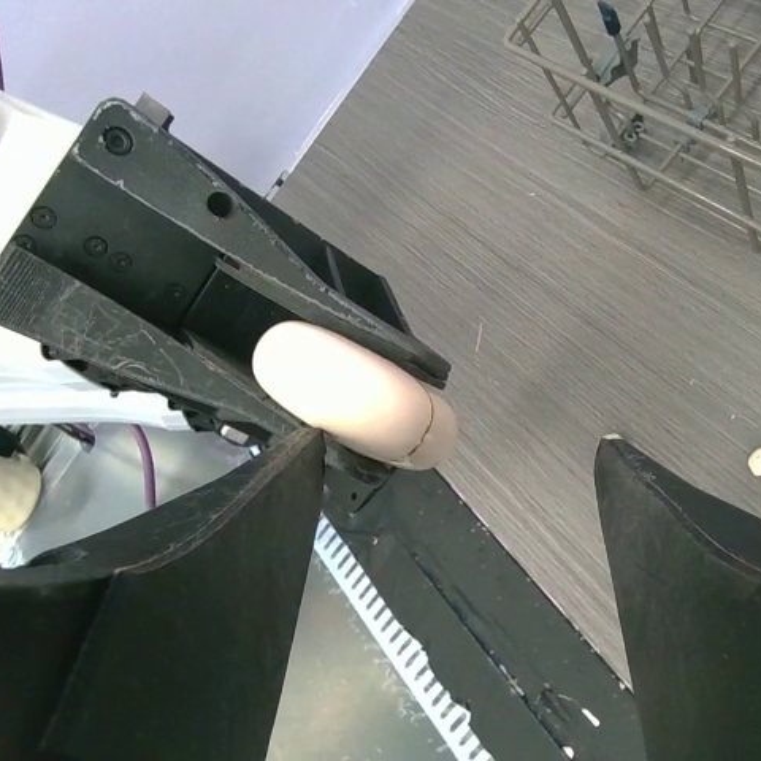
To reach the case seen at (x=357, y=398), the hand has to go left.
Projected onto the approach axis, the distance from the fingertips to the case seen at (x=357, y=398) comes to 0.7 cm.
